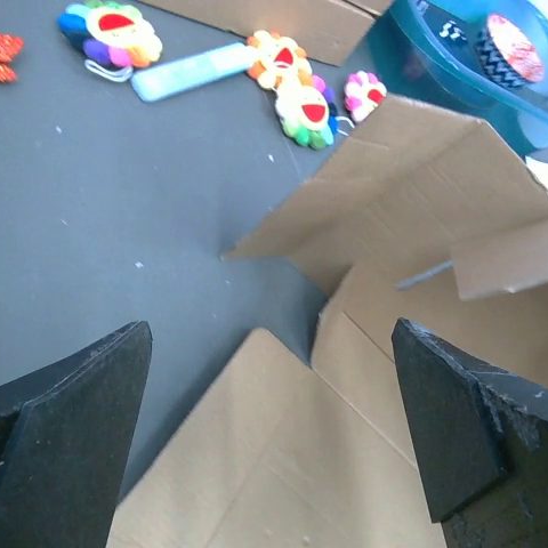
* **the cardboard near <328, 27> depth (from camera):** 435 millimeters.
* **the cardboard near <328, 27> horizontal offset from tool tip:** Right: 55 millimeters.
